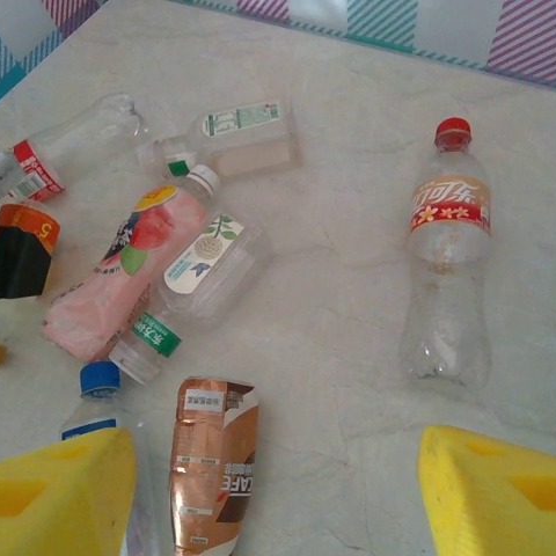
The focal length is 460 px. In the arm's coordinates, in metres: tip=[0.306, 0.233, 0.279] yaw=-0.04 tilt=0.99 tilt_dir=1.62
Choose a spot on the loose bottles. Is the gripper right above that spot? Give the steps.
Loose bottles: at (444, 255)
Spot straight below the gripper: (329, 516)
Gap right in the image ≈ 0.102 m
Gap up in the image ≈ 0.174 m
Image right, in the arm's axes = (cos(yaw), sin(yaw)) = (cos(-0.04), sin(-0.04)) = (0.999, -0.040)
Image up, in the arm's axes = (-sin(yaw), cos(yaw)) = (0.040, 0.999)
Move = gap right × image right + gap up × image up = 0.102 × (0.999, -0.040) + 0.174 × (0.040, 0.999) = (0.109, 0.170) m
New position = tip + move = (0.306, 0.233) + (0.109, 0.170) = (0.415, 0.403) m
Length of the move = √(0.109² + 0.170²) = 0.202 m
Lined up (within 0.02 m)? 0.202 ≥ 0.02, so no
